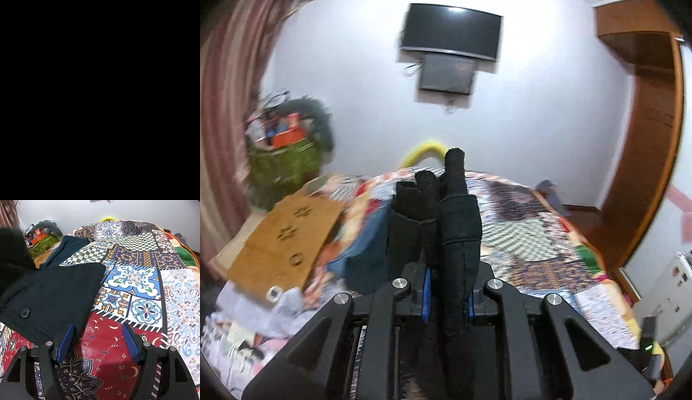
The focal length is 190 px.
1. The wall-mounted screen at (451, 32) closer than 200 centimeters to the lens? Answer in JSON.
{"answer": true}
2. In three-dimensional space, how far apart are the pants at (448, 215) and the brown cardboard sheet at (287, 244) in centimeters? Answer in JSON.
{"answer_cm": 65.0}
3. Need the farther of the blue folded garment at (359, 247) and pixel (445, 51) from the camera. Answer in JSON.
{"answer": "pixel (445, 51)"}
4. distance camera the pants at (448, 215)
In centimeters, please. Answer in JSON.
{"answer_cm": 8.3}
